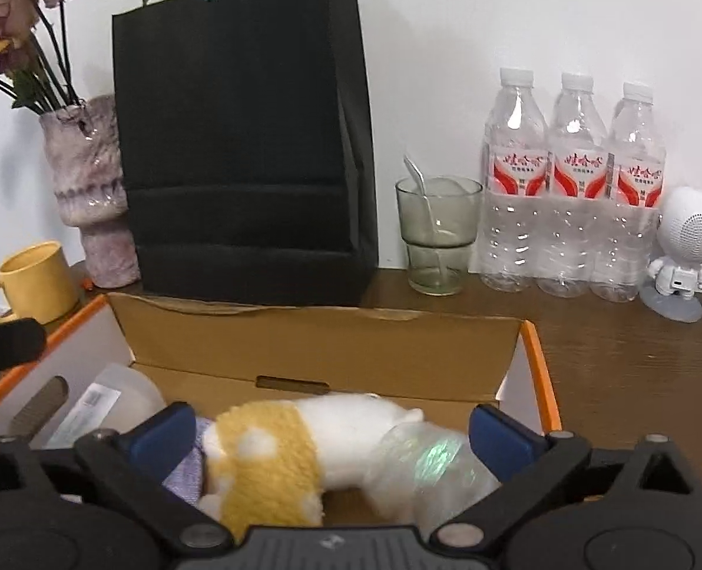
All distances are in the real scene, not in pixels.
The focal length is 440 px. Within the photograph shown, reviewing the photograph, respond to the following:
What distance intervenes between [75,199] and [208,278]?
0.659ft

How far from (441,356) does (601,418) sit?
13.4 cm

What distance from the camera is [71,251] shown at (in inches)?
25.69

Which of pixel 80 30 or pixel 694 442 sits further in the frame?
pixel 80 30

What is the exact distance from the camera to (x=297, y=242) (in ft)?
1.324

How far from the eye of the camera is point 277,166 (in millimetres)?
375

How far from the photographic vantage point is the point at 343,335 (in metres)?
0.294

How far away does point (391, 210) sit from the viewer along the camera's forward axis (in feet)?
1.594

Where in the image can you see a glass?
(439, 233)

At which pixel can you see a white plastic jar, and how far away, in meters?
(121, 397), 0.211 meters

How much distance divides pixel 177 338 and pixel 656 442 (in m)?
0.331

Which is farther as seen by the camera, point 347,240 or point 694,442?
point 347,240

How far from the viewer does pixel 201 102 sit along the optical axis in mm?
369

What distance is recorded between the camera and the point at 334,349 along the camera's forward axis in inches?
11.84

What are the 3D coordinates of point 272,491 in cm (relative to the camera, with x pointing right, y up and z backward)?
(-3.5, -9.3, -17.9)

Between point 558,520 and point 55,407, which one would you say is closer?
point 558,520

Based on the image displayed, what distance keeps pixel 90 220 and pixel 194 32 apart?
252 mm

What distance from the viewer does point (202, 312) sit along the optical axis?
312 mm

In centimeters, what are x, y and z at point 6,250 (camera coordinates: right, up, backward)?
(-72.8, 8.3, -71.5)
